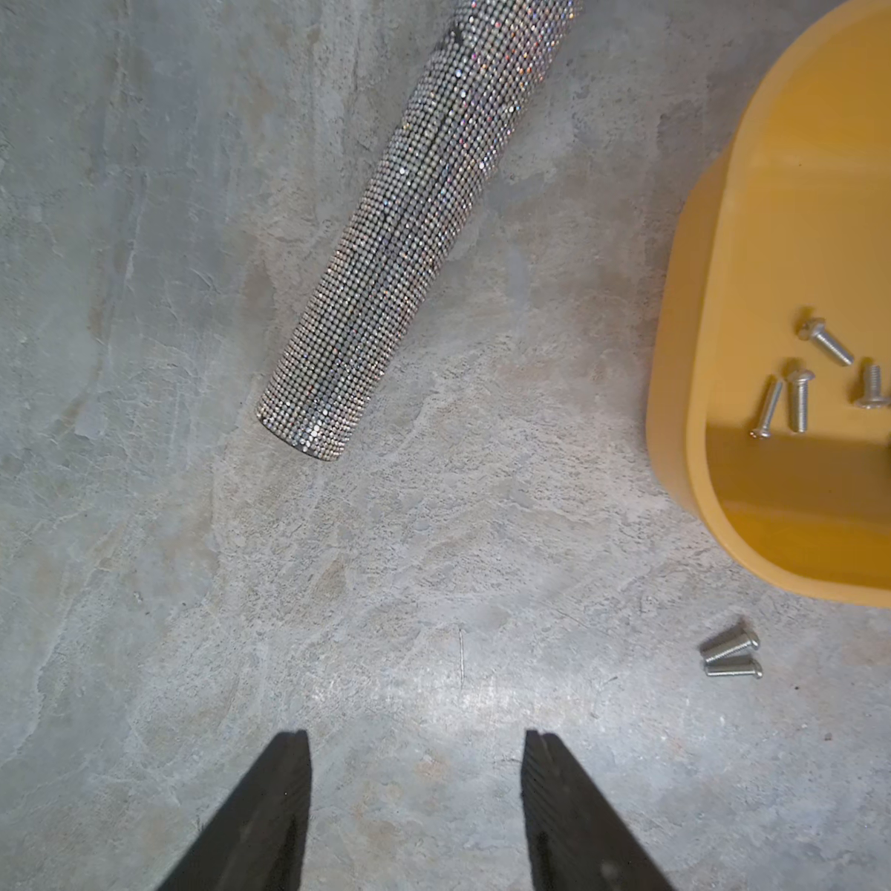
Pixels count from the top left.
EE-frame vertical error the glittery tube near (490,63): Up: 0.124 metres.
lateral correction for the glittery tube: Right: 0.023 metres.
the glittery tube forward offset from fingertips along the approach axis: 0.141 metres.
